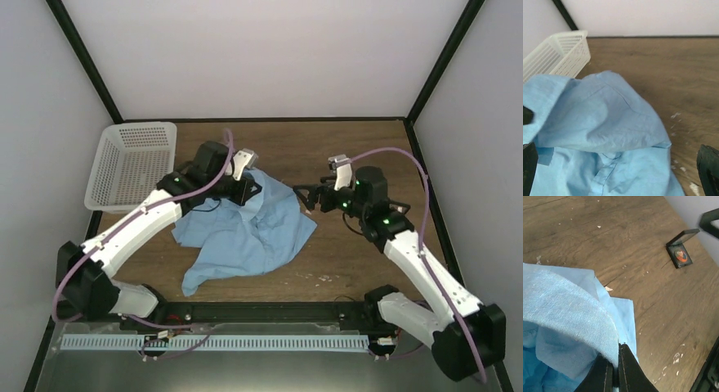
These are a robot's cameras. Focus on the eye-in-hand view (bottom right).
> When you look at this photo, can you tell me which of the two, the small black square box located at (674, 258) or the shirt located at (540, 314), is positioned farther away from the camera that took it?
The small black square box.
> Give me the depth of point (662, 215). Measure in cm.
Around 54.3 centimeters.
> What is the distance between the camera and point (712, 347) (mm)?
Around 449 millimeters.
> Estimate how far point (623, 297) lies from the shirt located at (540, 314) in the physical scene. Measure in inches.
Around 11.8 inches.
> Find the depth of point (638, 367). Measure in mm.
Around 65 millimeters.
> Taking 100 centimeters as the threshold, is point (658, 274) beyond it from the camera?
Nope.
